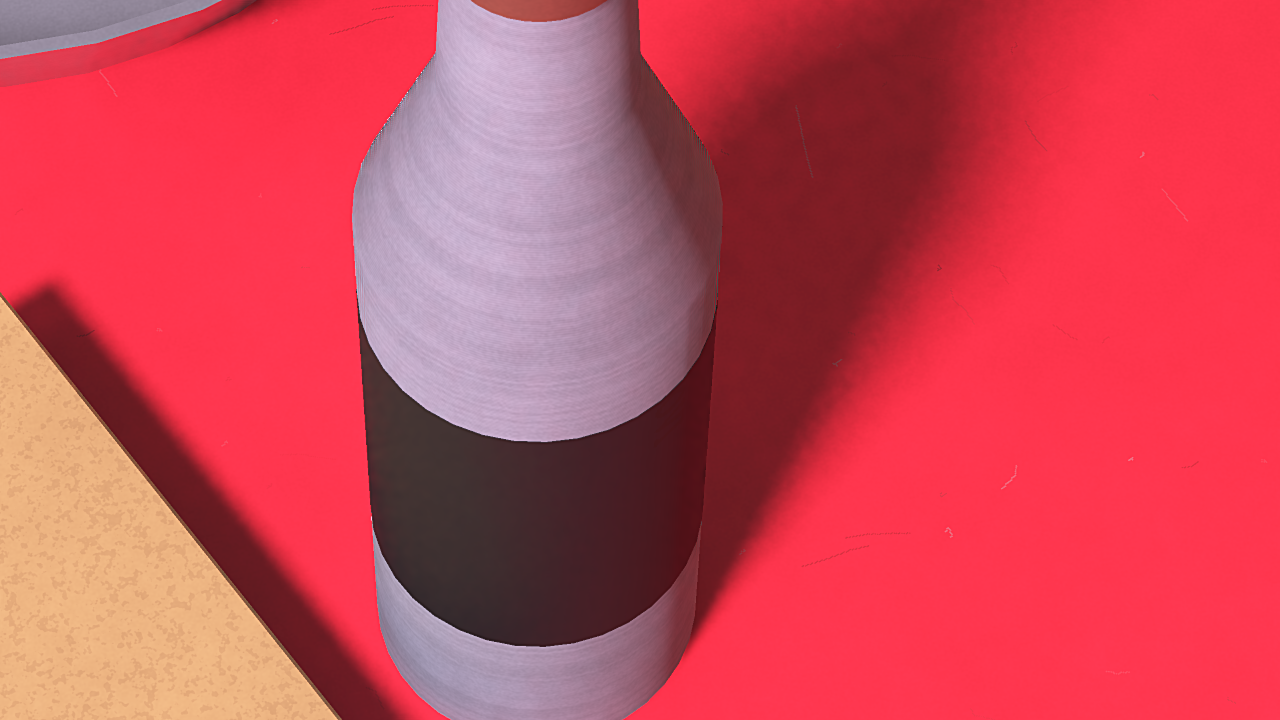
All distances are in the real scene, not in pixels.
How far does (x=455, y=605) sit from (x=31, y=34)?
0.18 meters

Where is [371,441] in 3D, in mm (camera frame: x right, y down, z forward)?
(-46, 14, 770)

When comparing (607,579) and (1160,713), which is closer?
(607,579)

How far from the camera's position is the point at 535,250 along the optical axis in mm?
692

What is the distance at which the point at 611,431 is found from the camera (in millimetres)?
730

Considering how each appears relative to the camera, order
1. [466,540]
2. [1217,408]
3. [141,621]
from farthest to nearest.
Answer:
[1217,408] > [141,621] > [466,540]

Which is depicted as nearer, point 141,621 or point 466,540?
point 466,540

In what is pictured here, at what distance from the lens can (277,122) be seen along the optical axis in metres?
0.90

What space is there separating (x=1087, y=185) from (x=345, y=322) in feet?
0.49

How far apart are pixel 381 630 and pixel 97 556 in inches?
2.20

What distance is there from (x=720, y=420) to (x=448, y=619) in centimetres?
9.2

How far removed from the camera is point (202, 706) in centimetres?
80.6

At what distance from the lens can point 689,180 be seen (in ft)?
2.32

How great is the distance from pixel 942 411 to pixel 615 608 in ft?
0.34

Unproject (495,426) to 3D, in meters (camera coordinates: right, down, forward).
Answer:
(-0.023, 0.011, 0.725)

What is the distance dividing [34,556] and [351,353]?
0.08 m

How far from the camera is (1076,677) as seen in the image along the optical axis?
0.84 m

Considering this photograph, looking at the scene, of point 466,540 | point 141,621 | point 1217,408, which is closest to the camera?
point 466,540

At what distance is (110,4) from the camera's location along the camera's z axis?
0.90 m

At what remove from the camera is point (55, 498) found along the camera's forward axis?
826 mm

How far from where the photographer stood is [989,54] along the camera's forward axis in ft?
2.97

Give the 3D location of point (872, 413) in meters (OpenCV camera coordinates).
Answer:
(0.045, 0.010, 0.864)
